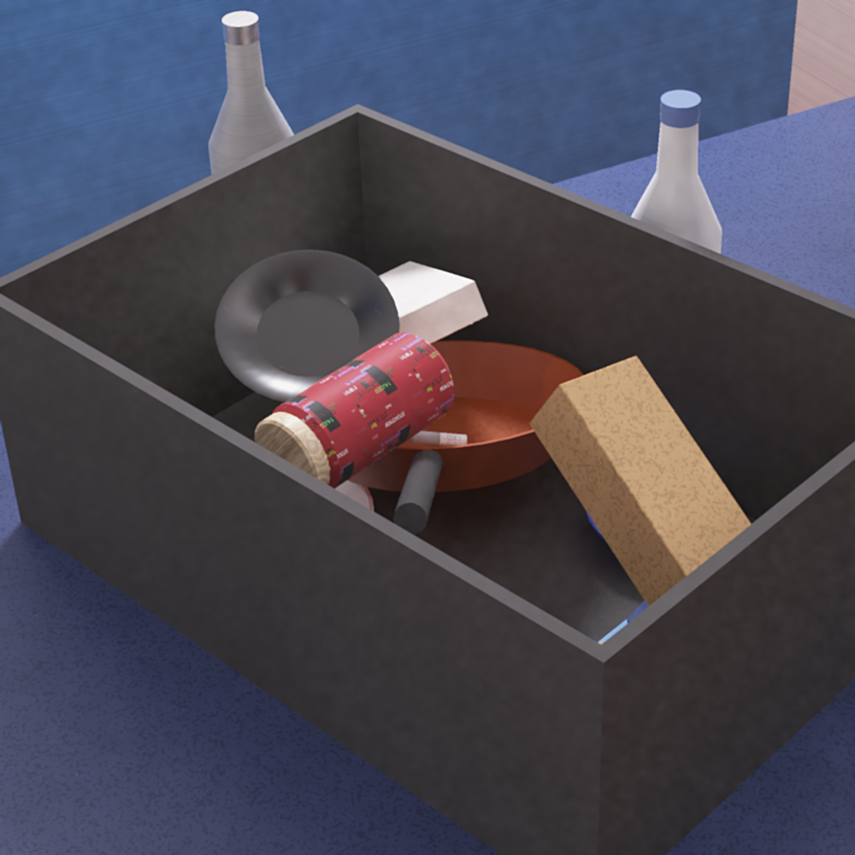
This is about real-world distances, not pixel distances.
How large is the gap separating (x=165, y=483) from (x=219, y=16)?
0.737 metres

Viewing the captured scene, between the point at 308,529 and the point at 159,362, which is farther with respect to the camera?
the point at 159,362

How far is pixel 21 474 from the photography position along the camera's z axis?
1.482 m

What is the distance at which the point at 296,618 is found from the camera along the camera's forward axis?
50.25 inches

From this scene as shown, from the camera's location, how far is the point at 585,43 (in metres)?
2.136

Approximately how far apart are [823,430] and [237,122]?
56.8 cm

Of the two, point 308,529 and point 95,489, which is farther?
point 95,489

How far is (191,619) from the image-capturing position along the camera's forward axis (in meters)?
1.388

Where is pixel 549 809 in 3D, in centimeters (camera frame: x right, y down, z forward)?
(7.5, 23.5, 116.1)

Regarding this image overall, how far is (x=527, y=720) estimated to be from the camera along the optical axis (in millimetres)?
1133

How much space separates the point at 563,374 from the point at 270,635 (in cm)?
35.9

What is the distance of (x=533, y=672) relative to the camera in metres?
1.106

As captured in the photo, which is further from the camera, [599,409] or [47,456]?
[47,456]

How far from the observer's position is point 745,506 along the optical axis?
149.4cm

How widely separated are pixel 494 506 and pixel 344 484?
0.402 ft

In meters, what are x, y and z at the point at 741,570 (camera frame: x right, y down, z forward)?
(0.190, 0.087, 1.138)

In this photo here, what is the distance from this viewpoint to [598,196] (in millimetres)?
1927
